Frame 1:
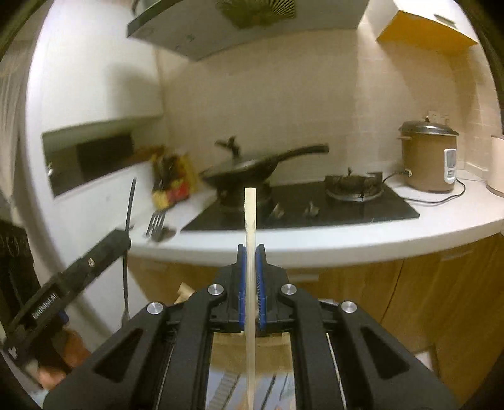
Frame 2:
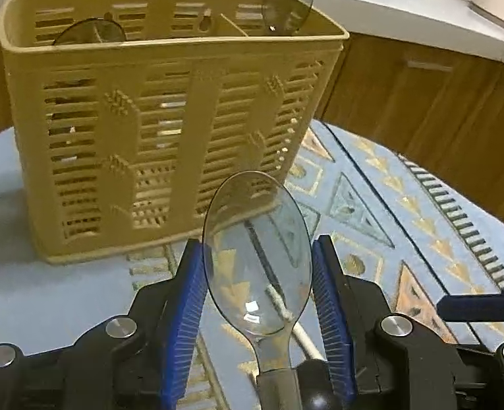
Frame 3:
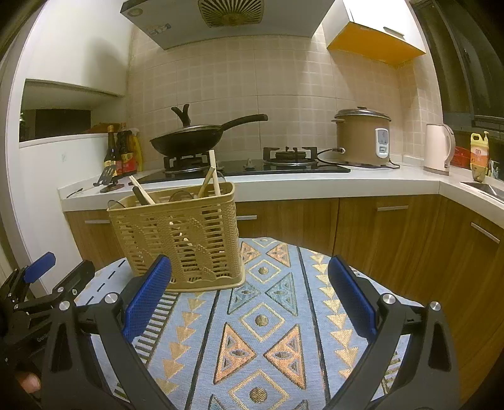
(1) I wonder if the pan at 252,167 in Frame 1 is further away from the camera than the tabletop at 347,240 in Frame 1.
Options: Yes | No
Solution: Yes
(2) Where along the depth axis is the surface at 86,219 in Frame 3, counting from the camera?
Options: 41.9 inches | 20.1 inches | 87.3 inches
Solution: 20.1 inches
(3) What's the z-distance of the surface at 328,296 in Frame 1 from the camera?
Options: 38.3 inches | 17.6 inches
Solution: 17.6 inches
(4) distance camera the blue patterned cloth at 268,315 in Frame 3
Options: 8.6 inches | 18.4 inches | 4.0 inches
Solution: 8.6 inches
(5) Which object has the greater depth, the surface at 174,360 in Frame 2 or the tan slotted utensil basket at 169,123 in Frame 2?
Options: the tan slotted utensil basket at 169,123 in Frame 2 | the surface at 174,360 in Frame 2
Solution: the tan slotted utensil basket at 169,123 in Frame 2
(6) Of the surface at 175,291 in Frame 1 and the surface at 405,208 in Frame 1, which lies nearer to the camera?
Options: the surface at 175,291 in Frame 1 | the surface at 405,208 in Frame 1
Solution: the surface at 405,208 in Frame 1
